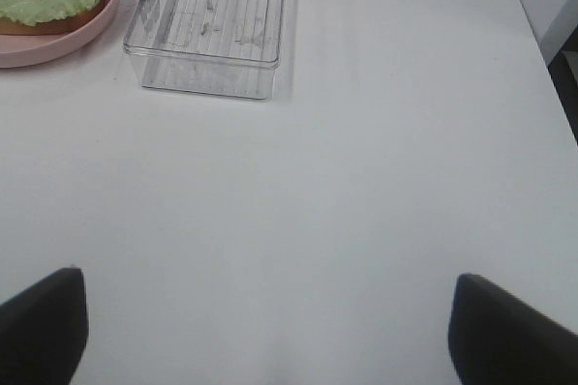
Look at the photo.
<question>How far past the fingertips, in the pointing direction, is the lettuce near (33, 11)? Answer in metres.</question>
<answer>about 0.378 metres</answer>
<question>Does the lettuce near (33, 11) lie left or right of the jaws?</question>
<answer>left</answer>
